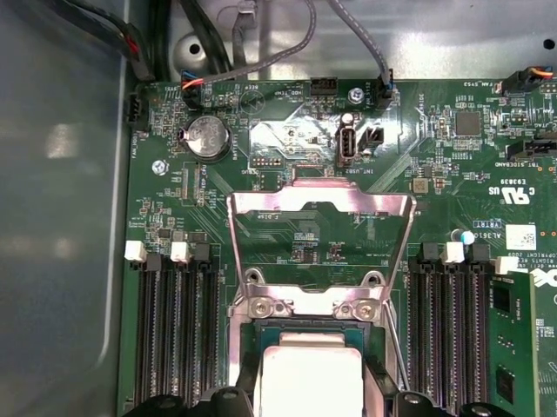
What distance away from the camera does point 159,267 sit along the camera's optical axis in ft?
0.480

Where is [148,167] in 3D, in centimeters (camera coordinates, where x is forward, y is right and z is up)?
(16.9, -6.4, 2.2)

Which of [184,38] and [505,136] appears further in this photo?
[184,38]

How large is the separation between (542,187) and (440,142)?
5.0 centimetres

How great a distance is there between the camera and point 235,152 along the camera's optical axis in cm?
16.7

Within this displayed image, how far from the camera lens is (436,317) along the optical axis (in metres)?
0.151

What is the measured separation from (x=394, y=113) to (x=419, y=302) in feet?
0.291

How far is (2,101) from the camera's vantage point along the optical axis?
10.1 cm

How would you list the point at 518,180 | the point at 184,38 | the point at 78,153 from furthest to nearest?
the point at 184,38 > the point at 518,180 > the point at 78,153

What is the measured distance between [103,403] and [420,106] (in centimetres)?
20.1

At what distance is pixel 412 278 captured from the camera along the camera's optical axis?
6.09 inches

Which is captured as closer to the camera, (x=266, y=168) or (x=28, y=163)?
(x=28, y=163)

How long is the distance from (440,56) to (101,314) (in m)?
0.209

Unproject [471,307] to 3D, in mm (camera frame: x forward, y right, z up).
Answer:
(149, 84, -42)

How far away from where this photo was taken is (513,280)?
13.3 cm

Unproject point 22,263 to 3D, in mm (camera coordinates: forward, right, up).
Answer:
(109, -82, -16)

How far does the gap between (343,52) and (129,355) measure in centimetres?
18.6

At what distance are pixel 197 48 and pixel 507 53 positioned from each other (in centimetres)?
16.3

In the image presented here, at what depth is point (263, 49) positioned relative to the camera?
18.6cm

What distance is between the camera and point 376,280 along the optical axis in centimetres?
15.8

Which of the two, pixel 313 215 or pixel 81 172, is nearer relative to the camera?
pixel 81 172

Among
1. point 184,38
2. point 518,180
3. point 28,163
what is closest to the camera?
point 28,163

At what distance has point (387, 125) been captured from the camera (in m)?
0.163
